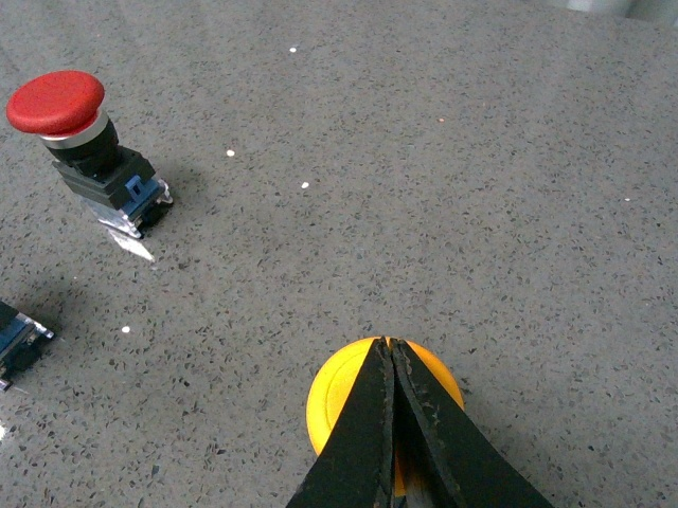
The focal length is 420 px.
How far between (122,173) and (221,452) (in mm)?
134

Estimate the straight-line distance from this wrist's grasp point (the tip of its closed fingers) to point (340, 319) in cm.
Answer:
9.5

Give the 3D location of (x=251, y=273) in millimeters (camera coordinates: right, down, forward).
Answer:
(-44, 7, 211)

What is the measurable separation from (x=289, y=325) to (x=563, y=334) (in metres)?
0.122

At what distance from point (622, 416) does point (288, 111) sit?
0.796ft

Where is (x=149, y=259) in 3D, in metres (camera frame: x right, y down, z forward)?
(-0.098, 0.000, 0.217)

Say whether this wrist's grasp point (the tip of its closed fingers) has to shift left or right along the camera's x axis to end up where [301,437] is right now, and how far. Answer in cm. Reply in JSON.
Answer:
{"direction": "left", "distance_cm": 2.3}

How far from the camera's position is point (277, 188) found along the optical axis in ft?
0.788

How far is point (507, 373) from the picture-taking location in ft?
0.583

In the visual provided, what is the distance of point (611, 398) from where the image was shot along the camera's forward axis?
0.558 feet

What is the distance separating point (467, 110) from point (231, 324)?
0.640 ft

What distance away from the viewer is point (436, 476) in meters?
0.063

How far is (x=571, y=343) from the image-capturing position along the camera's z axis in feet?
0.601

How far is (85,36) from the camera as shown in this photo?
13.49 inches

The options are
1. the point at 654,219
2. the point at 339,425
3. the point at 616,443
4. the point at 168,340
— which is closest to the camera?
the point at 339,425

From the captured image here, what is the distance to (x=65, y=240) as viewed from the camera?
0.743 feet

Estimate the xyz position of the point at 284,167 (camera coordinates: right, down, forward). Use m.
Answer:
(-0.033, -0.054, 0.249)

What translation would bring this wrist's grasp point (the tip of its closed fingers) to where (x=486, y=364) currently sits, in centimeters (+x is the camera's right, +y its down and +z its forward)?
(5.5, 2.3, 8.0)

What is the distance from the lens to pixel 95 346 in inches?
7.58

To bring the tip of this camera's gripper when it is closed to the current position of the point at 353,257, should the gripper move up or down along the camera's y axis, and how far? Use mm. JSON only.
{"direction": "up", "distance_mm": 23}

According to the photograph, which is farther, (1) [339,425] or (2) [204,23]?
(2) [204,23]

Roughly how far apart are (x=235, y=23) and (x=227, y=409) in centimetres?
30.3

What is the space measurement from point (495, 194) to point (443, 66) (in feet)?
0.387

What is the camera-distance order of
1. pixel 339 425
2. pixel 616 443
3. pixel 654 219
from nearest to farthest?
pixel 339 425 < pixel 616 443 < pixel 654 219

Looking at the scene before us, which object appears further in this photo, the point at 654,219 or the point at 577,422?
the point at 654,219

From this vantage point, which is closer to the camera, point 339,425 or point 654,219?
point 339,425

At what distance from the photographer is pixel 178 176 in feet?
0.820
